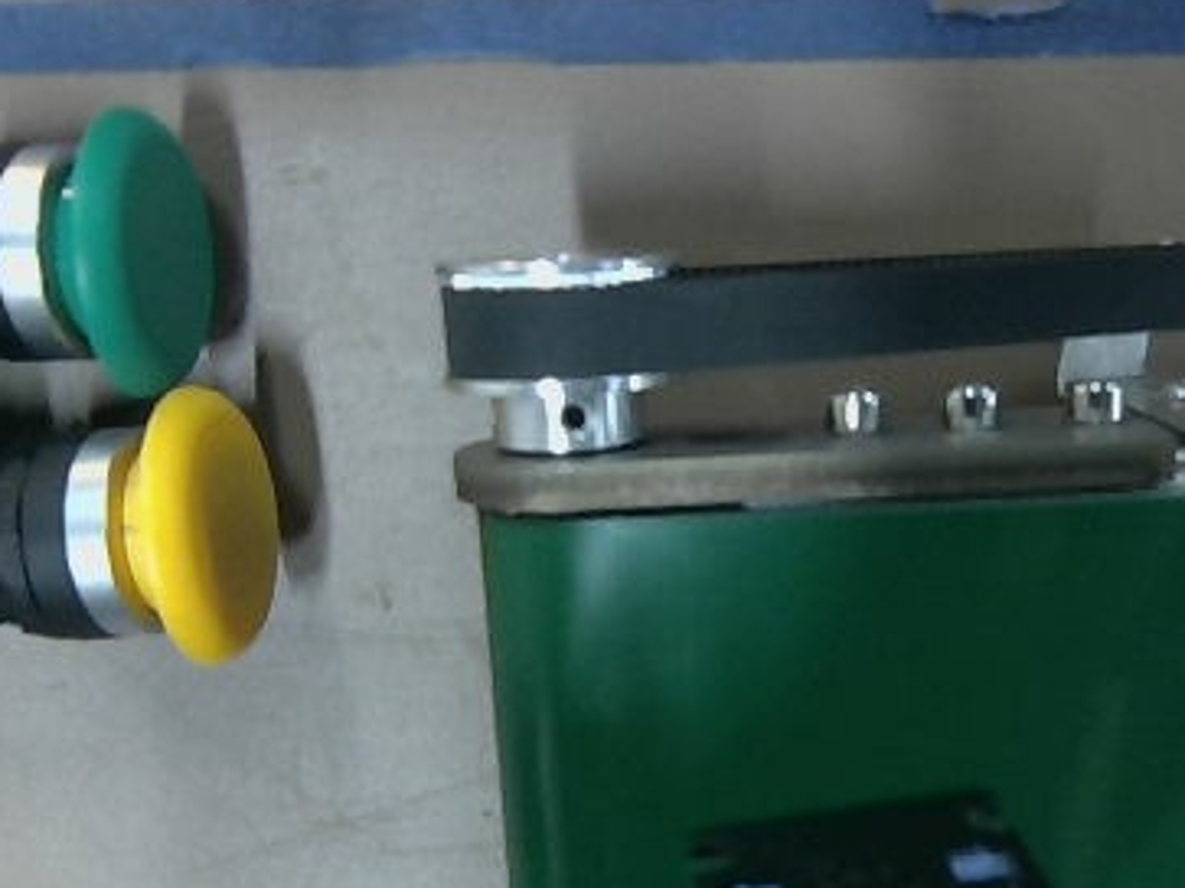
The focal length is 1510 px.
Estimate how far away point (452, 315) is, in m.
0.168
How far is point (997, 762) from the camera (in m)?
0.177
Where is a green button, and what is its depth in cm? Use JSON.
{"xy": [132, 246], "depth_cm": 20.0}
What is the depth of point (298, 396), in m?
0.233
